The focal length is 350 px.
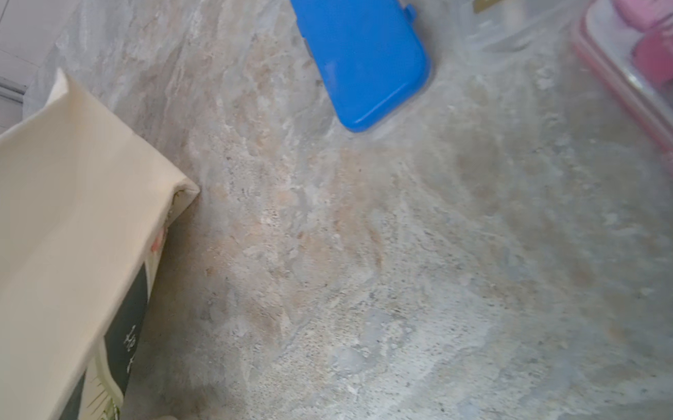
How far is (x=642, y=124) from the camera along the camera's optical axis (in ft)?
0.515

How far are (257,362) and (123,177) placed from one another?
16.3 cm

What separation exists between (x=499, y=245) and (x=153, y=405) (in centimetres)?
30.4

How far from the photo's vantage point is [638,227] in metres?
0.154

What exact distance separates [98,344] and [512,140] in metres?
0.230

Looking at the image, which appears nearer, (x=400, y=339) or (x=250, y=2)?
(x=400, y=339)

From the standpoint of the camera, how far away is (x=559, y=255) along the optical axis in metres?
0.163

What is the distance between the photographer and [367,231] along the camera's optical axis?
20.7 centimetres

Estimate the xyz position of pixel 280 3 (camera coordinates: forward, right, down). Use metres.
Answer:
(0.276, -0.046, -0.144)

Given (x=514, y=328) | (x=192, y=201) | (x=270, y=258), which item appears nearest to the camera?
(x=514, y=328)

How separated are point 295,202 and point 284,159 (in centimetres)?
3.2

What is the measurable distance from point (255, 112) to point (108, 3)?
0.381 meters

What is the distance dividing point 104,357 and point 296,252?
0.435ft

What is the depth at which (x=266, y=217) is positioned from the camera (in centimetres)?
24.7

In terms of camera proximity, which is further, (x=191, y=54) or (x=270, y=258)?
(x=191, y=54)

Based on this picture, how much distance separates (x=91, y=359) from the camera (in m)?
0.158

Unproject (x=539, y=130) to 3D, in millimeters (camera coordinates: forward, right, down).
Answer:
(175, 83, -30)

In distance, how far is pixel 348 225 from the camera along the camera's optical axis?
0.214 m

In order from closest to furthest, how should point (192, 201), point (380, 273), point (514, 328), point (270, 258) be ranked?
point (514, 328) < point (380, 273) < point (270, 258) < point (192, 201)

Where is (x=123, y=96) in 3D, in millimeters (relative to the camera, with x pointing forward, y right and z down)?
(401, -266, -133)

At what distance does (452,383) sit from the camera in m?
0.172

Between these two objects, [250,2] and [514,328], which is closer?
[514,328]

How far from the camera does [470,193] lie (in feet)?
0.605
